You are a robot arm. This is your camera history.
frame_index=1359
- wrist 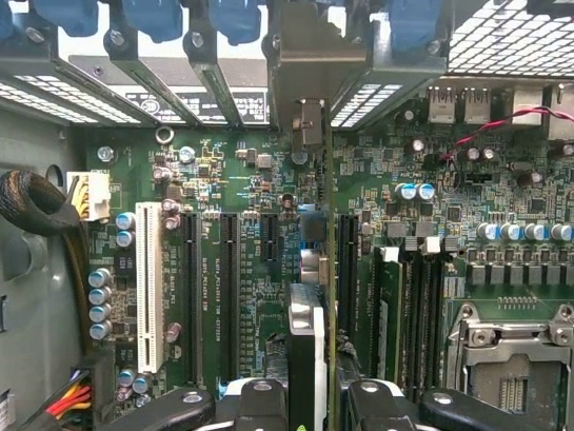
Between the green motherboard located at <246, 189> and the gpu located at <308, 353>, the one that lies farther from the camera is the green motherboard.
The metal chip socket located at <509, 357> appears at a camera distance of 22cm.
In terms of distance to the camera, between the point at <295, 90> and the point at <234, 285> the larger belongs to the point at <234, 285>.
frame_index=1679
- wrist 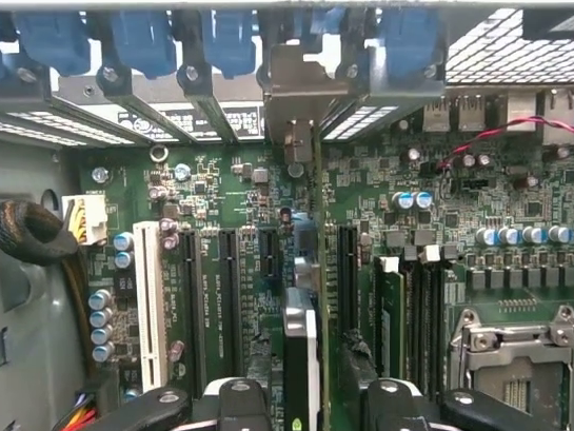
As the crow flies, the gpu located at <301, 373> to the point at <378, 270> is 8cm.
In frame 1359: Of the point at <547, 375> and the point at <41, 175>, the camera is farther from the point at <547, 375>.
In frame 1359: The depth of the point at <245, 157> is 22cm.
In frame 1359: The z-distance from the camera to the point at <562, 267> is 22cm.
